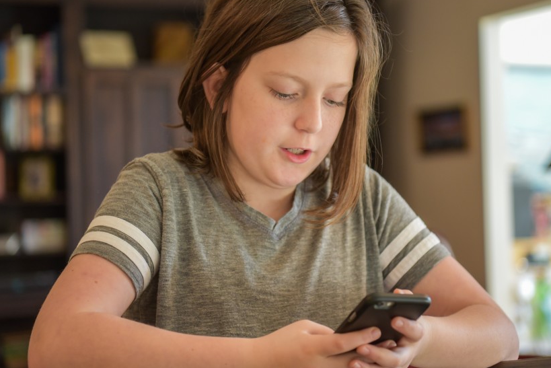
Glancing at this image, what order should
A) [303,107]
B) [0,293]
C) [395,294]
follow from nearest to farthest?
[395,294], [303,107], [0,293]

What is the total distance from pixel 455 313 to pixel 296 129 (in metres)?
0.33

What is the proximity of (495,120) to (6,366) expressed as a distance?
3.10 m

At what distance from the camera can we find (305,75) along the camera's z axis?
103cm

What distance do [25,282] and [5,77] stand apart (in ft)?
3.83

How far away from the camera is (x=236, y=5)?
1.08 metres

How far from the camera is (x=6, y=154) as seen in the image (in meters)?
4.71

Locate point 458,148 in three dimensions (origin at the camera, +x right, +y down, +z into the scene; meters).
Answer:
(1.10, -0.22, 4.72)

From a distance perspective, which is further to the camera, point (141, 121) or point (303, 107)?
point (141, 121)

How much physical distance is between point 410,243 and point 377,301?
0.50 meters

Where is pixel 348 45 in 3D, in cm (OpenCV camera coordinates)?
(10, -19, 108)

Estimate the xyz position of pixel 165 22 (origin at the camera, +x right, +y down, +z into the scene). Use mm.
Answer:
(-714, -1045, 5053)

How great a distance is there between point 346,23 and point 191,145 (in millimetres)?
320

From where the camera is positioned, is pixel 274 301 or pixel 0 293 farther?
pixel 0 293

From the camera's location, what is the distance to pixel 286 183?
1088mm

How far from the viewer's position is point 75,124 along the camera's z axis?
178 inches

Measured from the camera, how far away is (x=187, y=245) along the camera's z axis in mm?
1094

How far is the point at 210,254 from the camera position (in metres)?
1.10

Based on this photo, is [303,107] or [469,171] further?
[469,171]

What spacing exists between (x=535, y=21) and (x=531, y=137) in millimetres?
971

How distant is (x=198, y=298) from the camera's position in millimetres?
1089

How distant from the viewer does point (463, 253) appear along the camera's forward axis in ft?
15.5

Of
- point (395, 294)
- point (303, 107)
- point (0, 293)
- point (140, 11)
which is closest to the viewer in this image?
point (395, 294)
